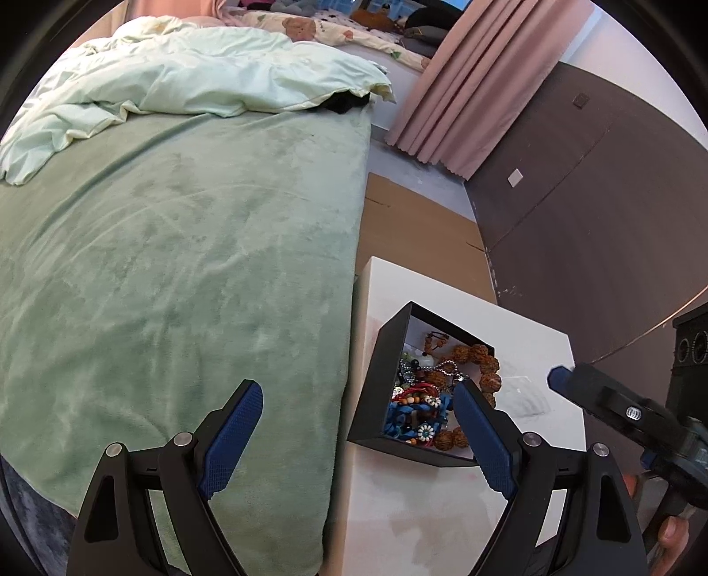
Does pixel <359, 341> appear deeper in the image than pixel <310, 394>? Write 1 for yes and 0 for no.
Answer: 1
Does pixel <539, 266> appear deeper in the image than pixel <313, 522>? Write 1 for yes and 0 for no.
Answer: 1
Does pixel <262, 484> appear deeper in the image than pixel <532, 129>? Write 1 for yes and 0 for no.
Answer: 0
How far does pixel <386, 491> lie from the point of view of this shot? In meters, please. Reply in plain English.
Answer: In camera coordinates, pixel <386, 491> has a depth of 0.195m.
